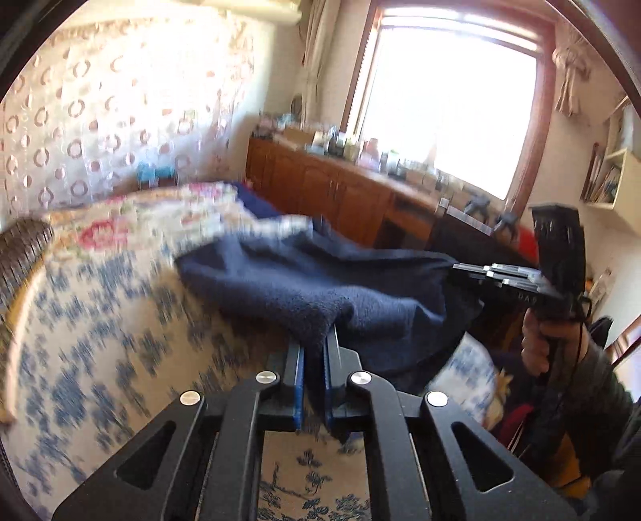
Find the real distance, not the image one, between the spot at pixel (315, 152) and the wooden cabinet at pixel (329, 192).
The real-world distance between the spot at pixel (315, 152) and the wooden cabinet at pixel (329, 192) is approximately 0.37 meters.
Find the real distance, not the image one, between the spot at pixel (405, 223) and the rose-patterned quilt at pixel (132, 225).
The real-world distance between the spot at pixel (405, 223) and the rose-patterned quilt at pixel (132, 225) is approximately 1.34 meters.
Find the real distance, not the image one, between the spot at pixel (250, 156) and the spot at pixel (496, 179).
The real-world distance between the spot at pixel (250, 156) and the spot at pixel (496, 179) is approximately 2.07 meters.
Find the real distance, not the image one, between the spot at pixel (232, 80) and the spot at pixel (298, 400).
The real-world distance between the spot at pixel (232, 80) and the spot at pixel (298, 400) is approximately 2.34 meters.
